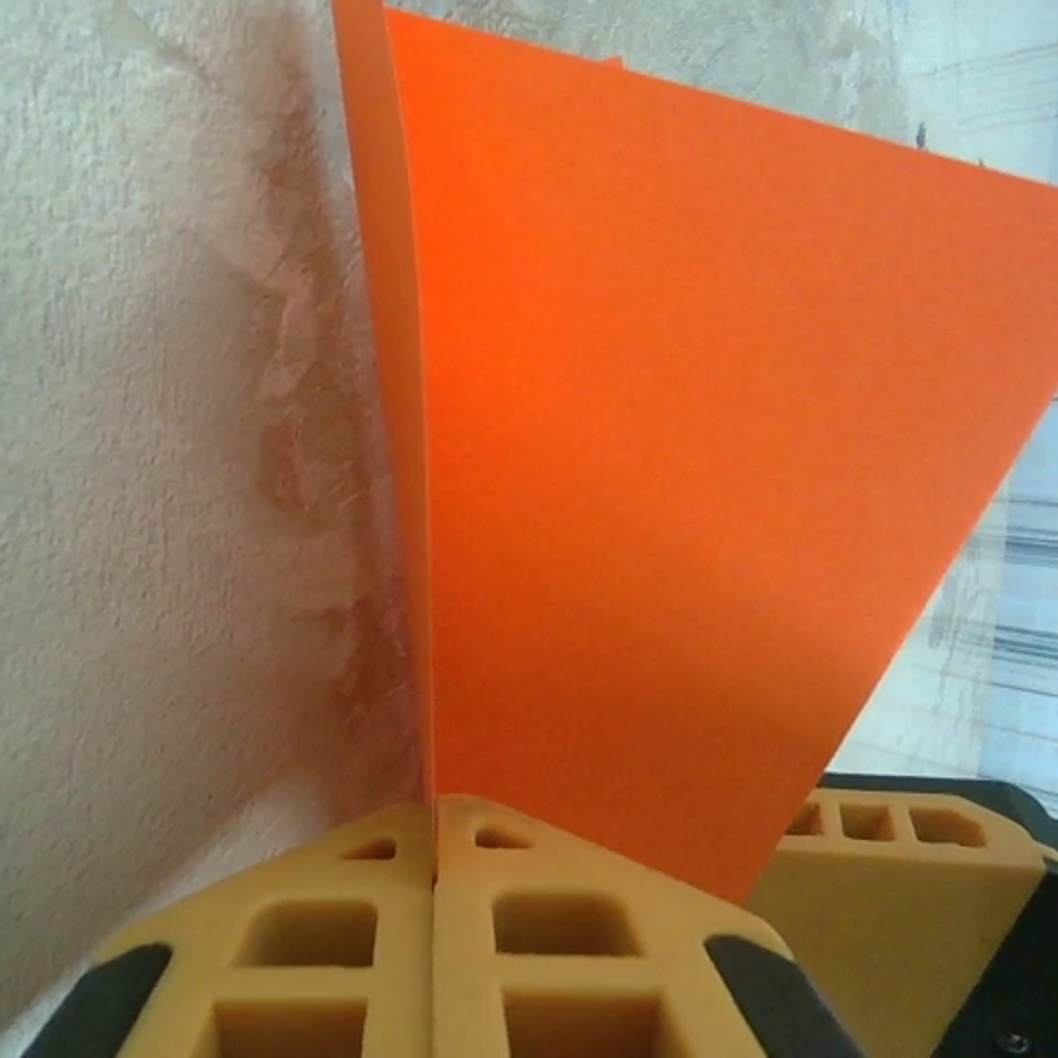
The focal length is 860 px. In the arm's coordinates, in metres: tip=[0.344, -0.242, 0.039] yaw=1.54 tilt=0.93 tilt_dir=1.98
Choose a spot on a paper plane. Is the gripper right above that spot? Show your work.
Paper plane: pixel (675, 486)
Where the gripper would land: (292, 783)
Gap right in the picture: about 0.034 m
Gap up in the picture: about 0.038 m
Picture right, in the arm's axes = (cos(yaw), sin(yaw)) = (cos(1.54), sin(1.54)) = (0.031, 1.000)
Picture up, in the arm's axes = (-sin(yaw), cos(yaw)) = (-1.000, 0.031)
Move = gap right * picture right + gap up * picture up = 0.034 * (0.031, 1.000) + 0.038 * (-1.000, 0.031) = (-0.037, 0.035) m
Goal = tip + move = (0.344, -0.242) + (-0.037, 0.035) = (0.307, -0.207) m
Length of the move = sqrt((-0.037)^2 + 0.035^2) = 0.051 m
Lined up (within 0.02 m)? 0.051 >= 0.02, so no
